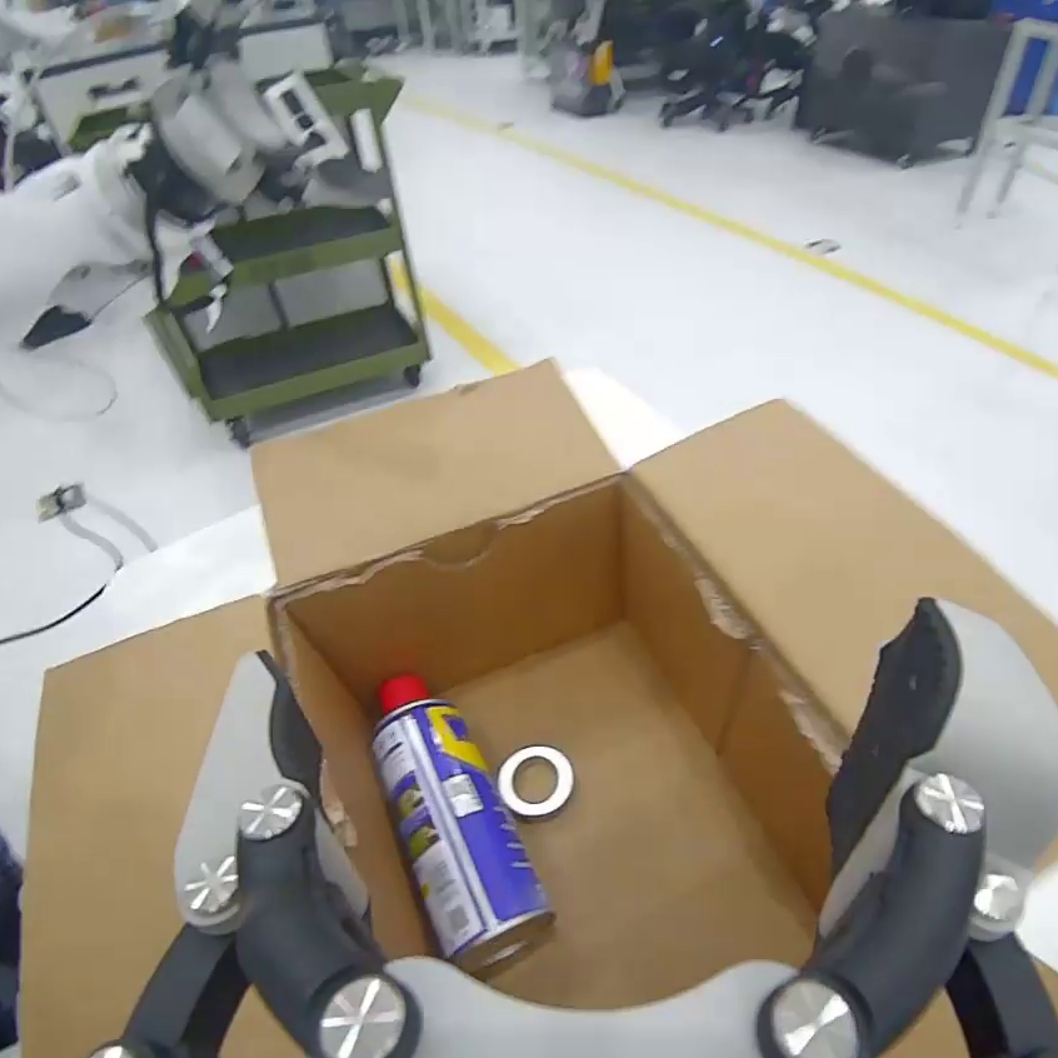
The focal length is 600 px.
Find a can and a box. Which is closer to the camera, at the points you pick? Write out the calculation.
Can: at (480, 888), depth ~ 32.8 cm
Box: at (687, 623), depth ~ 39.3 cm
Depths: 32.8 < 39.3
Answer: can
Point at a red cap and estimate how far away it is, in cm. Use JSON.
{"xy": [398, 692], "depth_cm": 43.2}
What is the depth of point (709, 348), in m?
2.028
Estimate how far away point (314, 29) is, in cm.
141.9
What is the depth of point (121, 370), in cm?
196.0
